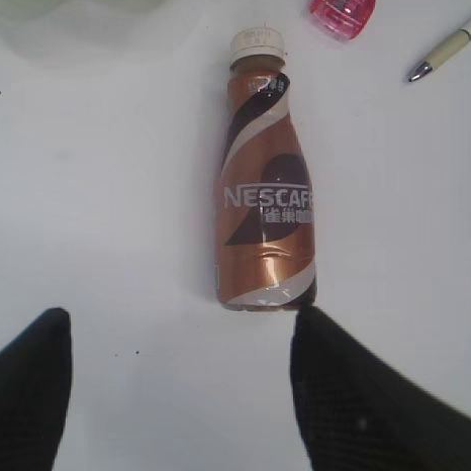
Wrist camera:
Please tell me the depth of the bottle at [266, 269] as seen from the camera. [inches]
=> 10.4 in.
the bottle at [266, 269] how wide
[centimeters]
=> 4.8 cm.
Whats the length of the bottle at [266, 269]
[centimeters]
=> 16.2 cm.
